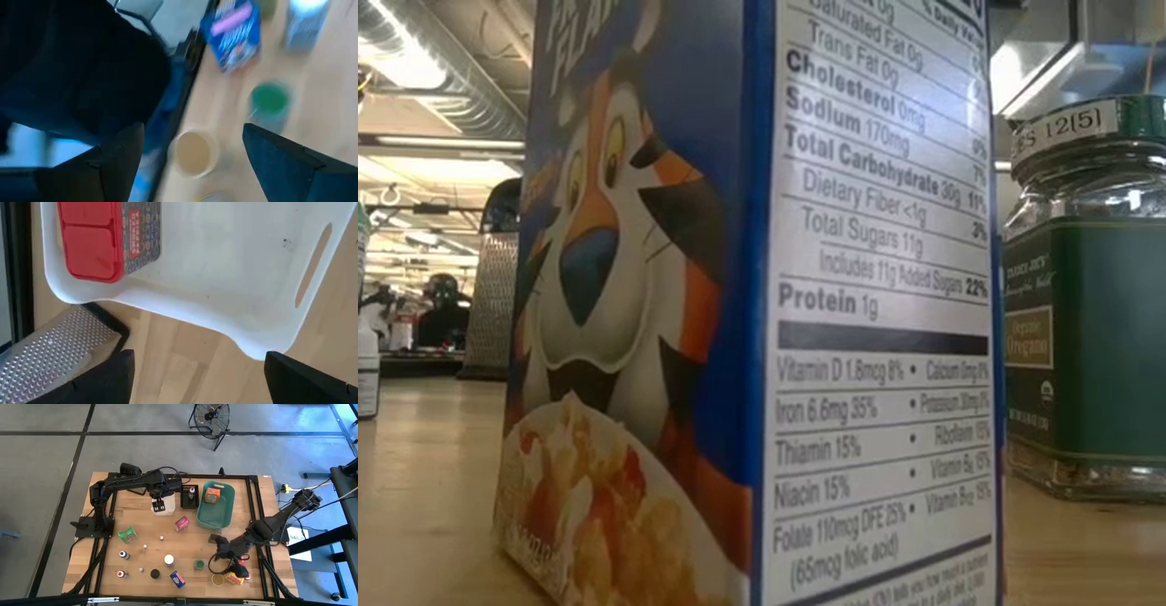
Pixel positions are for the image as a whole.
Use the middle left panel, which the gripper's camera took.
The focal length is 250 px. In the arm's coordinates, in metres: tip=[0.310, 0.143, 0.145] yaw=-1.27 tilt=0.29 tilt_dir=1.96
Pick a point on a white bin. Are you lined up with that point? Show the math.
White bin: pixel (236, 259)
Where the gripper would land: (230, 282)
Gap right in the image ≈ 0.005 m
Gap up in the image ≈ 0.022 m
Image right, in the arm's axes = (cos(yaw), sin(yaw)) = (cos(-1.27), sin(-1.27)) = (0.296, -0.955)
Image up, in the arm's axes = (-sin(yaw), cos(yaw)) = (0.955, 0.296)
Move = gap right * image right + gap up * image up = 0.005 * (0.296, -0.955) + 0.022 * (0.955, 0.296) = (0.022, 0.002) m
New position = tip + move = (0.310, 0.143) + (0.022, 0.002) = (0.332, 0.145) m
Distance to move = sqrt(0.022^2 + 0.002^2) = 0.022 m
Lined up (within 0.02 m)? 0.022 >= 0.02, so no
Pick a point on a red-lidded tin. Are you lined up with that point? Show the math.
Red-lidded tin: pixel (107, 231)
Where the gripper would land: (230, 282)
Gap right in the image ≈ -0.076 m
Gap up in the image ≈ 0.050 m
Image right, in the arm's axes = (cos(yaw), sin(yaw)) = (cos(-1.27), sin(-1.27)) = (0.296, -0.955)
Image up, in the arm's axes = (-sin(yaw), cos(yaw)) = (0.955, 0.296)
Move = gap right * image right + gap up * image up = -0.076 * (0.296, -0.955) + 0.050 * (0.955, 0.296) = (0.025, 0.087) m
New position = tip + move = (0.310, 0.143) + (0.025, 0.087) = (0.335, 0.230) m
Distance to move = sqrt(0.025^2 + 0.087^2) = 0.091 m
Lined up (within 0.02 m)? 0.091 >= 0.02, so no
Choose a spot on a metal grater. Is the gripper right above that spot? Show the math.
Metal grater: pixel (26, 368)
Where the gripper would land: (230, 282)
Gap right in the image ≈ -0.150 m
Gap up in the image ≈ -0.056 m
Image right, in the arm's axes = (cos(yaw), sin(yaw)) = (cos(-1.27), sin(-1.27)) = (0.296, -0.955)
Image up, in the arm's axes = (-sin(yaw), cos(yaw)) = (0.955, 0.296)
Move = gap right * image right + gap up * image up = -0.150 * (0.296, -0.955) + (-0.056) * (0.955, 0.296) = (-0.098, 0.127) m
New position = tip + move = (0.310, 0.143) + (-0.098, 0.127) = (0.212, 0.270) m
Distance to move = sqrt((-0.098)^2 + 0.127^2) = 0.160 m
Lined up (within 0.02 m)? 0.160 >= 0.02, so no
